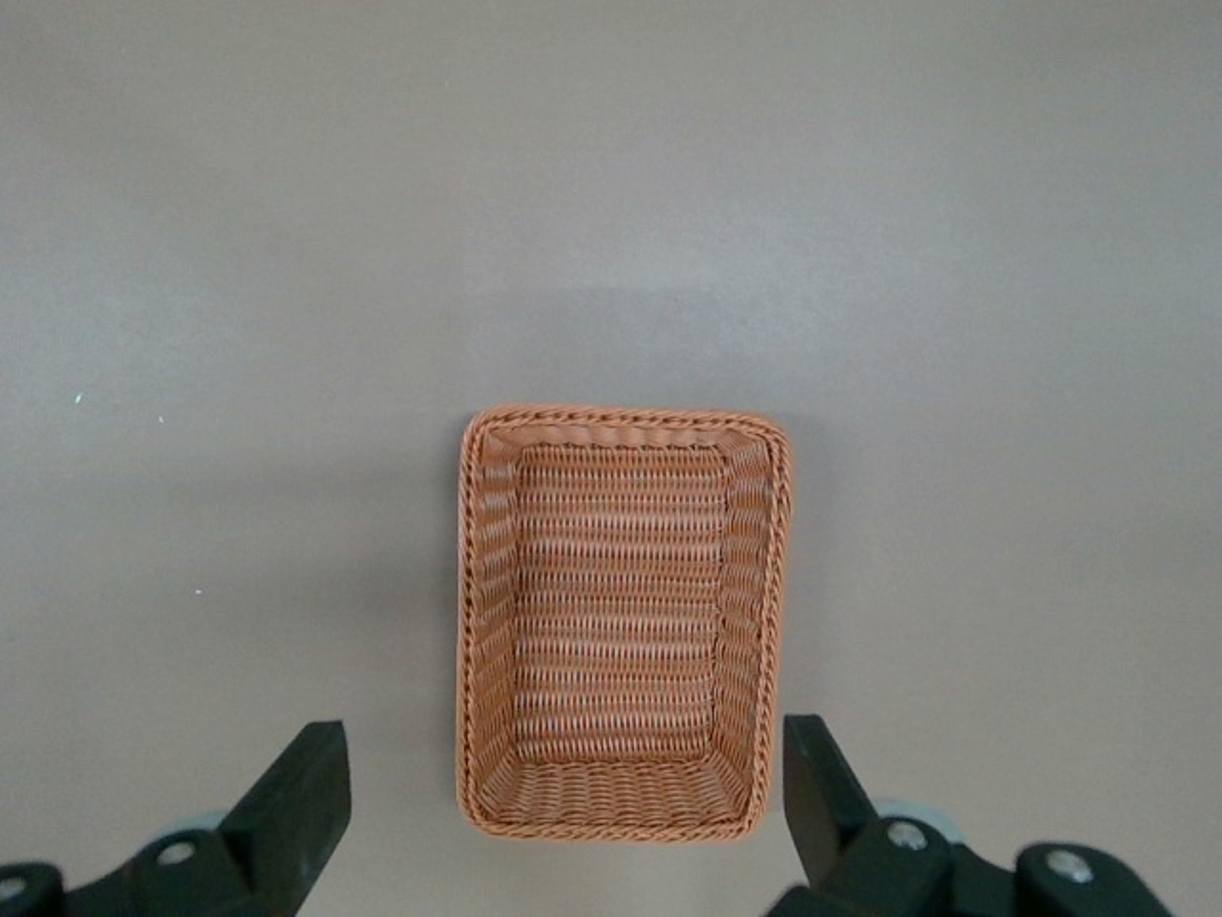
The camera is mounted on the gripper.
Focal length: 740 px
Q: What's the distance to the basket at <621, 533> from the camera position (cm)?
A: Depth: 60.4 cm.
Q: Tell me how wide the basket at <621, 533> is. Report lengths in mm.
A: Roughly 239 mm.
